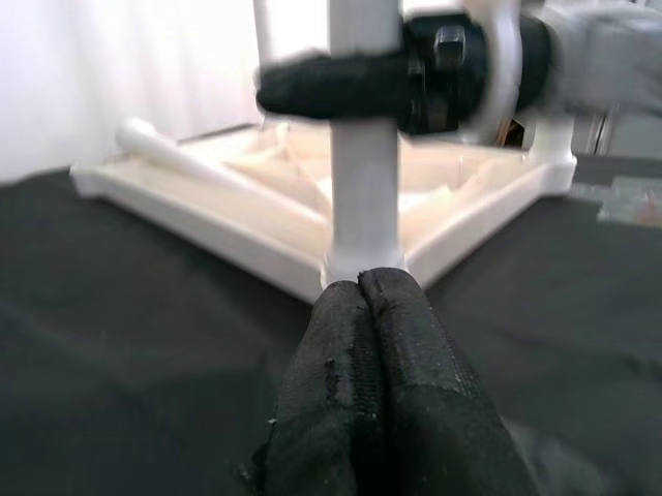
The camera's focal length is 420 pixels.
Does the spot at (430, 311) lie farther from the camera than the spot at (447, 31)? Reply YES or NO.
NO
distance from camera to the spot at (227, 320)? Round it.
Around 0.28 m
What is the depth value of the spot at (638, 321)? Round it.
Around 0.26 m
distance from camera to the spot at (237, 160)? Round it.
Around 0.54 m
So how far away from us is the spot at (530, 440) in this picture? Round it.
Around 0.19 m
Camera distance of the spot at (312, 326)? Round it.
Around 0.08 m
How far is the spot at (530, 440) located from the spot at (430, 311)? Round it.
Around 0.15 m
